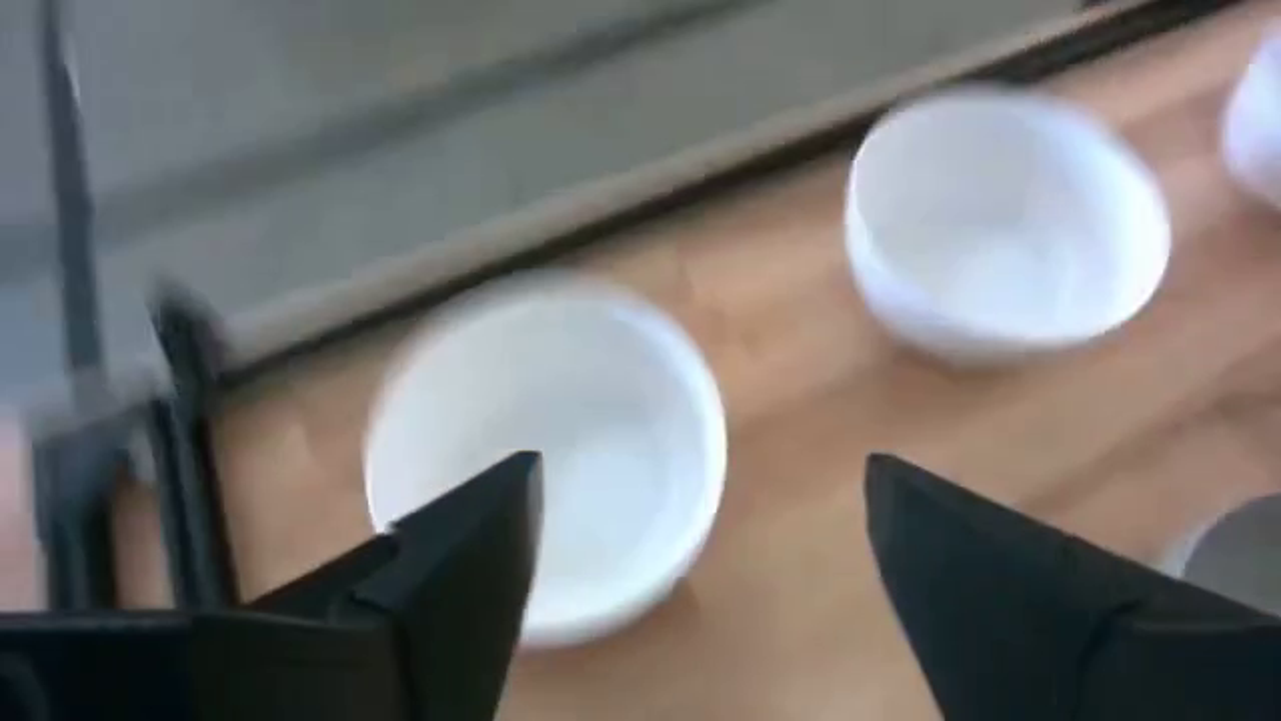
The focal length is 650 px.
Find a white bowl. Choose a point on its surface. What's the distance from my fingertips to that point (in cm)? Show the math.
Where the fingertips would meet: pixel (706, 480), depth ≈ 11.0 cm
White bowl: pixel (553, 369), depth ≈ 33.3 cm
Forward = object depth - fingertip depth = 33.3 - 11.0 = 22.3 cm
Right of the fingertips ≈ -5.8 cm
Down from the fingertips ≈ -1.8 cm
Distance = √(forward² + right² + down²) = √(22.3² + (-5.8)² + (-1.8)²) = 23.1 cm
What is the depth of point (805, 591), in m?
0.310
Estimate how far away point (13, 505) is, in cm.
30.4
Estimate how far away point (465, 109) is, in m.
1.548
